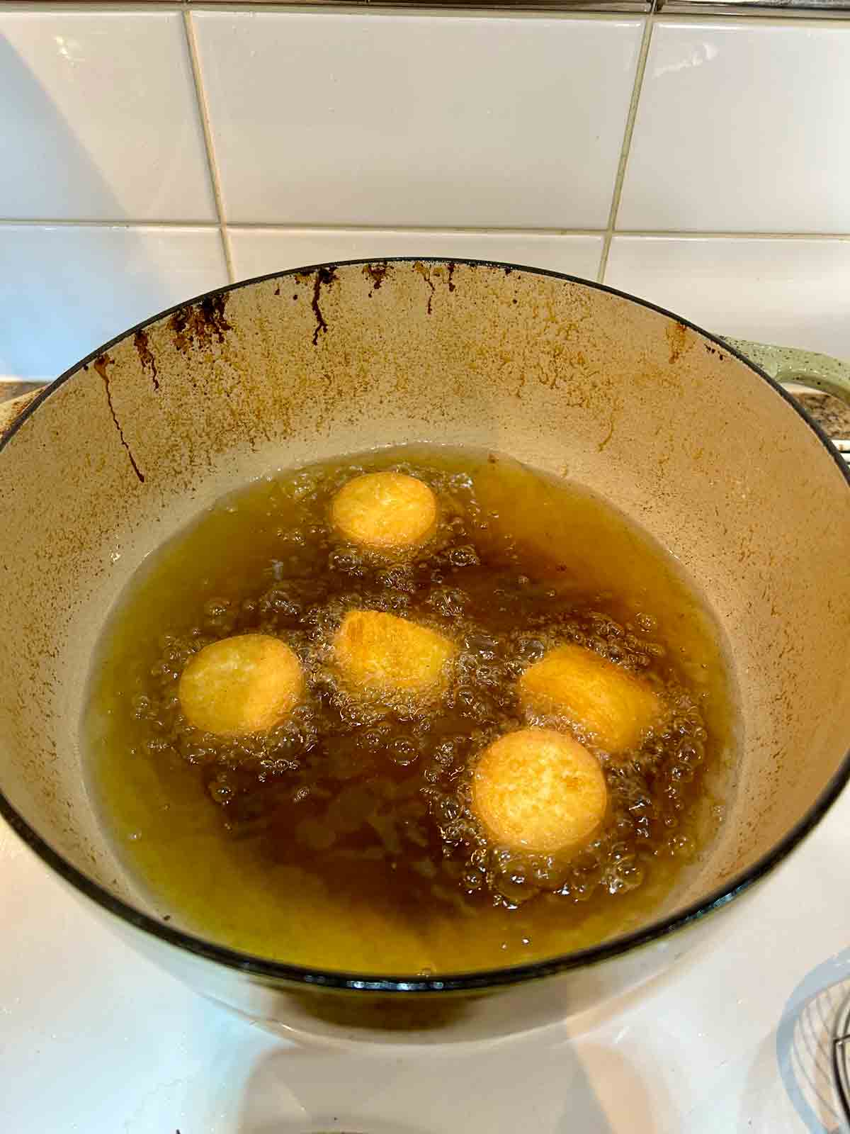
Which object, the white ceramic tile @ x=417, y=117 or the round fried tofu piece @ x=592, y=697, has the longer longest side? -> the white ceramic tile
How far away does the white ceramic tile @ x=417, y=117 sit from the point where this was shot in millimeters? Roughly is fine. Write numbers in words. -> five hundred twenty-six millimetres
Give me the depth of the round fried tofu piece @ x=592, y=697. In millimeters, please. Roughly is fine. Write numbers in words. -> four hundred sixty-seven millimetres
